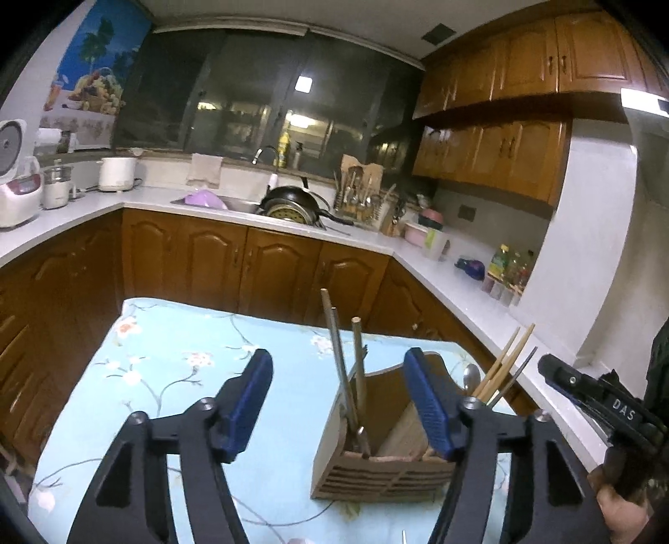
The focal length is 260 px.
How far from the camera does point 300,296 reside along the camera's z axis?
1.148 metres

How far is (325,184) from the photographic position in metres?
1.585

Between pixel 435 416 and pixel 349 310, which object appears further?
pixel 349 310

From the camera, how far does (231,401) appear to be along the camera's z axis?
0.064 metres

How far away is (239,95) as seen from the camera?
1.339 m

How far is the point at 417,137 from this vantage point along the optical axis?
5.213 ft

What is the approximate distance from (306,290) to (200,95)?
1581mm

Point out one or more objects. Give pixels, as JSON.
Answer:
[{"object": "wooden utensil holder", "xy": [389, 473]}, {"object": "worktop", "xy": [176, 364]}, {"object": "wooden chopstick", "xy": [358, 377]}, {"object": "pale counter", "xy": [460, 272]}, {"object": "spoon bowl", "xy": [473, 377]}, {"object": "black pan", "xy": [293, 199]}]

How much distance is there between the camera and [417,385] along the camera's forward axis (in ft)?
0.284

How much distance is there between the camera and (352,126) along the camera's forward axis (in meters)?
1.528

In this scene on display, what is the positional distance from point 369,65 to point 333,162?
31.84 inches

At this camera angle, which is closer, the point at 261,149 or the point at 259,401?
the point at 259,401

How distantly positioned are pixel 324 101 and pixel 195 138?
3.005 feet

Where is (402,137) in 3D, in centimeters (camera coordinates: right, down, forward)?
(45.3, -106.4, 158.4)

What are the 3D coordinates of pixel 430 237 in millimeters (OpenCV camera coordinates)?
(503, -283, 1352)

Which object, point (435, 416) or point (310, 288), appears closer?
point (435, 416)

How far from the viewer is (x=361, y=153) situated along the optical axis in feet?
5.272

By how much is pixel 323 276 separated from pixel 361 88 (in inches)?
54.03
